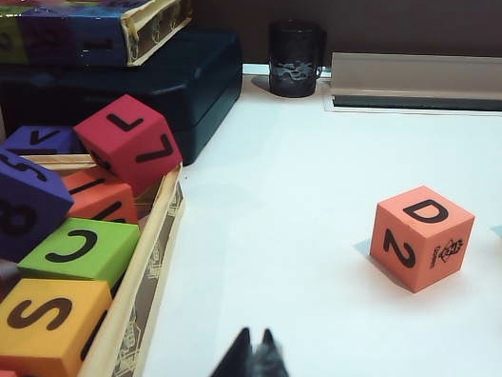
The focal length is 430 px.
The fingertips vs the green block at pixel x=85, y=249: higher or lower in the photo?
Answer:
Lower.
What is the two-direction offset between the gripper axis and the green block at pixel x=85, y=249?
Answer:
Left by 4.8 inches; down by 3.6 inches.
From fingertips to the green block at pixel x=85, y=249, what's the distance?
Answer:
8.3 inches.
